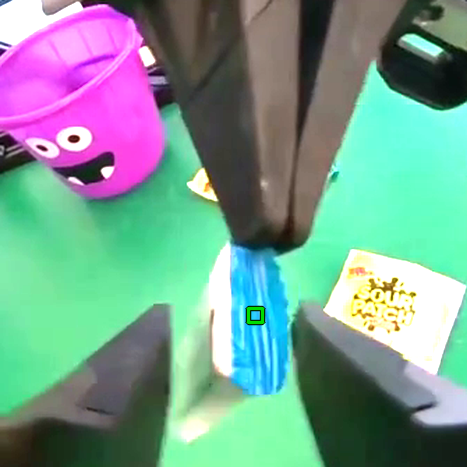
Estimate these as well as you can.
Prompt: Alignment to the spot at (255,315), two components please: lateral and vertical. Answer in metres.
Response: Right by 0.001 metres, then up by 0.013 metres

